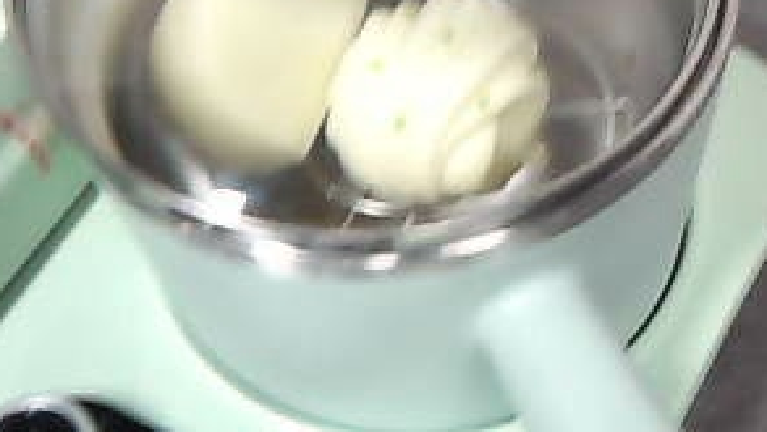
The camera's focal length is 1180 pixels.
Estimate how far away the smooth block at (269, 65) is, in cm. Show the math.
Real size ~ 4.7 cm
Edges: (161, 14), (328, 94)
Apparent size = sqrt((328 - 161)**2 + (94 - 14)**2) = 185 px
Depth = focal length * real size / apparent size = 1180 * 4.7 / 185 = 30.0 cm
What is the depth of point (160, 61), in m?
0.296
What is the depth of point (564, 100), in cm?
30.7
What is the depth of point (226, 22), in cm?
28.8
